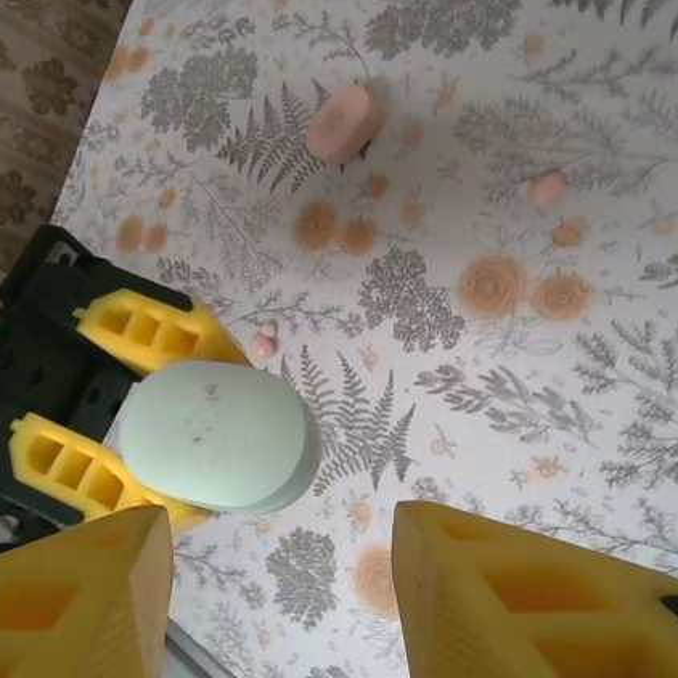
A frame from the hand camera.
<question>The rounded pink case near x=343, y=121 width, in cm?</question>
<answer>Maybe 6.0 cm.</answer>
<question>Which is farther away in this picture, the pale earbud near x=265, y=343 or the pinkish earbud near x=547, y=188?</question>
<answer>The pale earbud.</answer>
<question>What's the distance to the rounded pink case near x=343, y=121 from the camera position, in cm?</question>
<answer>The camera is 45.6 cm from the rounded pink case near x=343, y=121.</answer>
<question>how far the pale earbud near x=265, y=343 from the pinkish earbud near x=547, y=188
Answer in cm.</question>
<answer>Roughly 22.1 cm in a straight line.</answer>
